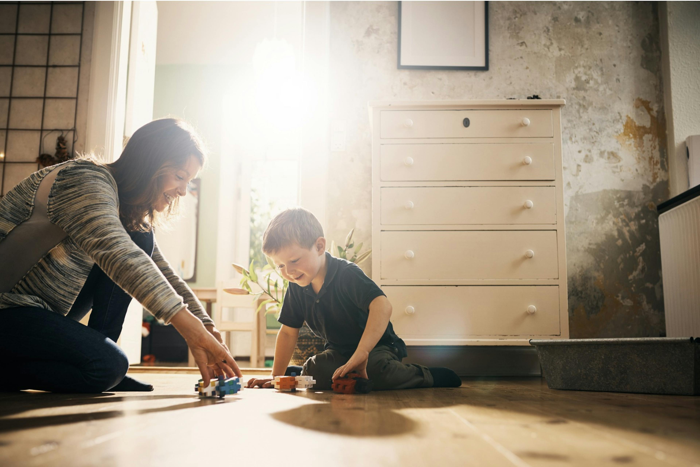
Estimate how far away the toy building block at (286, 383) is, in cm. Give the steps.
Edge pixels: (273, 382), (296, 383)
Physical size ≈ 6.5 cm
Apparent size = √((296 - 273)² + (383 - 382)²) = 23 px
Focal length ≈ 500 px
Depth = focal length · physical size / apparent size = 500 · 6.5 / 23 = 141.3 cm
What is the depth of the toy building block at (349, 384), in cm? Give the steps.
Edge pixels: (331, 384), (371, 384)
Physical size ≈ 10.3 cm
Apparent size = 371 - 331 = 40 px
Depth = focal length · physical size / apparent size = 500 · 10.3 / 40 = 128.8 cm
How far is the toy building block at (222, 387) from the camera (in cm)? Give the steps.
Edge pixels: (194, 387), (243, 387)
Physical size ≈ 11.1 cm
Apparent size = 243 - 194 = 49 px
Depth = focal length · physical size / apparent size = 500 · 11.1 / 49 = 113.3 cm
